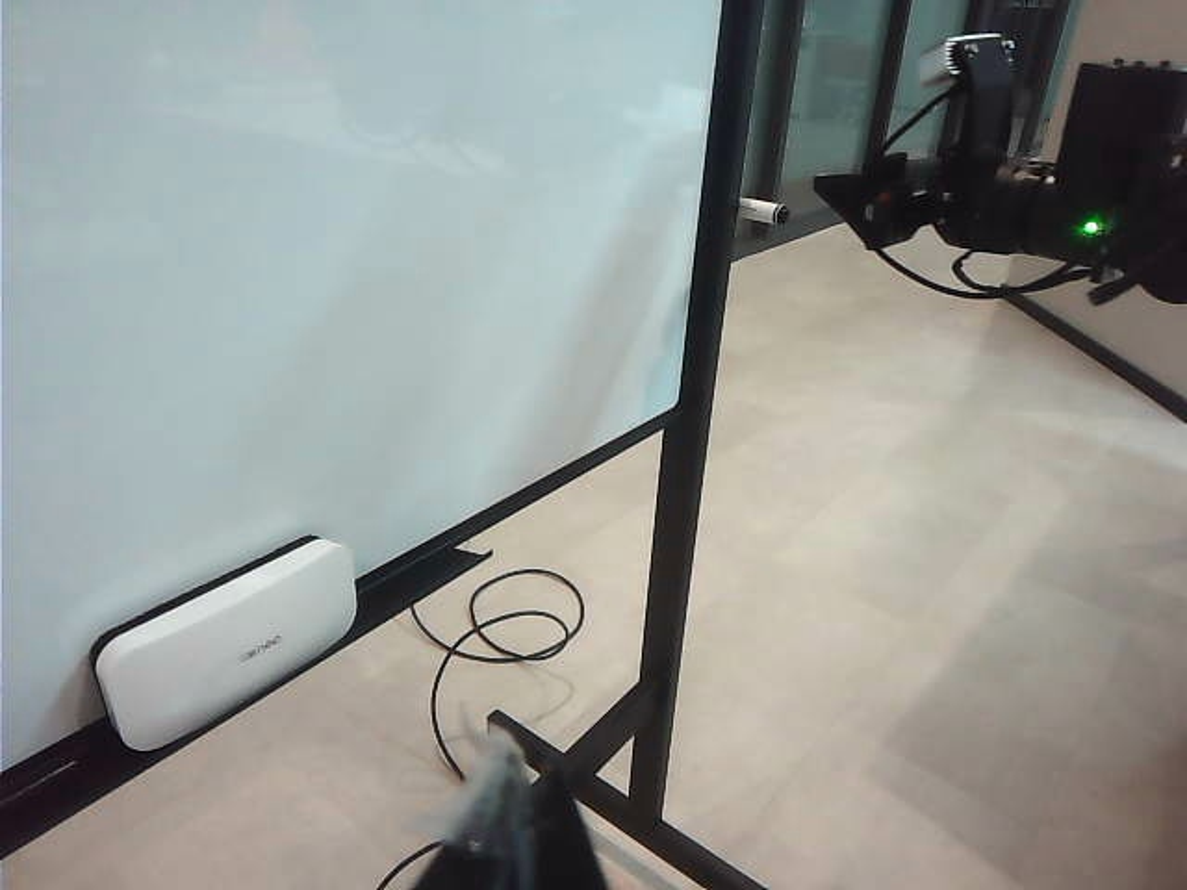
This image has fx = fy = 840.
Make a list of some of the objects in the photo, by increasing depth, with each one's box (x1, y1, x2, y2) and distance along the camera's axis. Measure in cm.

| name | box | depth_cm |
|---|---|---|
| white whiteboard eraser | [91, 538, 356, 751] | 39.3 |
| whiteboard with black frame | [2, 0, 720, 766] | 43.8 |
| black cable | [410, 567, 586, 781] | 148.1 |

